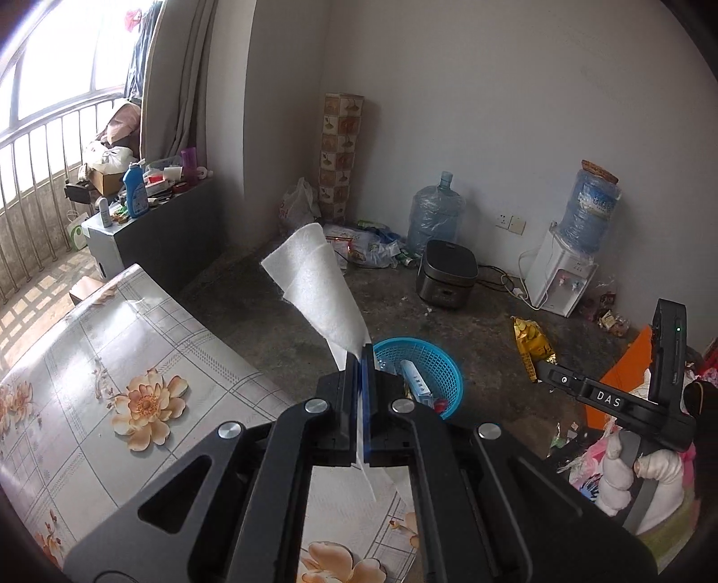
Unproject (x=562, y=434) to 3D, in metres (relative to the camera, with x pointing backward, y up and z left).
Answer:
(-0.677, -0.529, -0.712)

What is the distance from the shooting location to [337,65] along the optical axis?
1179mm

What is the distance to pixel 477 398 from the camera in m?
0.807

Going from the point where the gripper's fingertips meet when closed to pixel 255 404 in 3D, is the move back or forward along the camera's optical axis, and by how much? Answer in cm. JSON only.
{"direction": "forward", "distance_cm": 11.8}

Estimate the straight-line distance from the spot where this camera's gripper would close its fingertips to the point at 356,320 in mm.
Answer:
18

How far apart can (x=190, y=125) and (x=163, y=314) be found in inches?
48.12

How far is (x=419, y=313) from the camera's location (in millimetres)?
1117

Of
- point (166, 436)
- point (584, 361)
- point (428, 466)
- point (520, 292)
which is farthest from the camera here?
point (520, 292)

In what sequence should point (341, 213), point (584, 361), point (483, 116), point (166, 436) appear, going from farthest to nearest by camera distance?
point (341, 213) → point (483, 116) → point (584, 361) → point (166, 436)

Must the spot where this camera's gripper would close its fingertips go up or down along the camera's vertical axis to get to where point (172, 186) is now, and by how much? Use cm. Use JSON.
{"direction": "up", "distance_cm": 44.3}

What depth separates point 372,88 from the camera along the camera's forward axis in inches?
47.49

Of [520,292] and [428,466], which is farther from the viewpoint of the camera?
[520,292]

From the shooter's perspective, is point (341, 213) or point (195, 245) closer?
point (195, 245)

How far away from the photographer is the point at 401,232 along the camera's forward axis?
5.326ft

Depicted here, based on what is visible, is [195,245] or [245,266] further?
[245,266]

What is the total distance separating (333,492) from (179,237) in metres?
1.116

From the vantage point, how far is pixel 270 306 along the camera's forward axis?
3.428 feet

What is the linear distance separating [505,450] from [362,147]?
158.8 centimetres

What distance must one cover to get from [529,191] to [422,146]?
2.040ft

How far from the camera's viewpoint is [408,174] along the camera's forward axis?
4.645 ft

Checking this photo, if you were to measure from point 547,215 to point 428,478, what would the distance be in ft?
5.216

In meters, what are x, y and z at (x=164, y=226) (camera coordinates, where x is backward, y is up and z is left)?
(-0.844, 0.226, 0.757)

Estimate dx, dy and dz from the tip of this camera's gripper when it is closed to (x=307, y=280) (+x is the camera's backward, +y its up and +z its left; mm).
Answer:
(-10, 37, 28)

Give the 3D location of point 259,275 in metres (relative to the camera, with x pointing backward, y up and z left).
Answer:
(-1.186, 0.045, 0.463)

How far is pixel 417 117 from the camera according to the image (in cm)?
122.5

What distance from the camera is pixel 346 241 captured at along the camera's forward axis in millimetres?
1309

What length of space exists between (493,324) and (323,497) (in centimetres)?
111.3
